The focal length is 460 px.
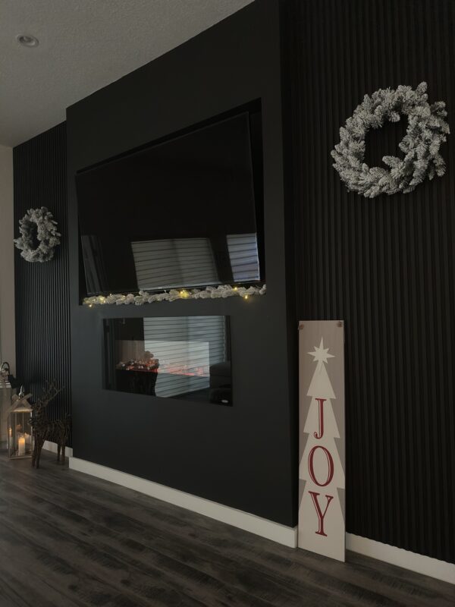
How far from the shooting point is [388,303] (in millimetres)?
2227

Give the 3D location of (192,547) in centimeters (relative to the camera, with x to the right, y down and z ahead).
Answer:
(-18, 126, 241)

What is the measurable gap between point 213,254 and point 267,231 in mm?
395

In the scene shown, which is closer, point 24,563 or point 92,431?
point 24,563

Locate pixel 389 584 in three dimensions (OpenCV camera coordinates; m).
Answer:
(0.71, 1.23, 2.04)

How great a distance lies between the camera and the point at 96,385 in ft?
11.9

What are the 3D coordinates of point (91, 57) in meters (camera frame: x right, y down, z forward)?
(-0.93, -1.69, 3.19)

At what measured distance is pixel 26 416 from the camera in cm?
397

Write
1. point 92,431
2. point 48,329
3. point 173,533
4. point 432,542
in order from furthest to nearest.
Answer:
point 48,329 → point 92,431 → point 173,533 → point 432,542

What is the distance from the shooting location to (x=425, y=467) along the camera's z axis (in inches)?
83.2

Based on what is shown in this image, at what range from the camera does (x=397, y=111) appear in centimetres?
215

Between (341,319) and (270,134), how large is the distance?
42.4 inches

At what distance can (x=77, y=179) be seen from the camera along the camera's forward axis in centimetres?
365

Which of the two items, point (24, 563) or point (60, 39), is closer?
point (24, 563)

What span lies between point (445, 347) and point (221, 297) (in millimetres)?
1246

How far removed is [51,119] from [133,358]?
2405 millimetres

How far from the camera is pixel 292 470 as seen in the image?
8.02 feet

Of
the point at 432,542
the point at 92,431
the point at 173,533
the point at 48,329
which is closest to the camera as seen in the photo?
the point at 432,542

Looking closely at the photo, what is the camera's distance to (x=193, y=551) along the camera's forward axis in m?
2.37

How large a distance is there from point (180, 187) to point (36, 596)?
228 cm

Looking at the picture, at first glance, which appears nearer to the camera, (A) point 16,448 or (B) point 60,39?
(B) point 60,39

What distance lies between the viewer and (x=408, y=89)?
2080 mm

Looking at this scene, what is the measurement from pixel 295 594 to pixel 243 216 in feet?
6.11
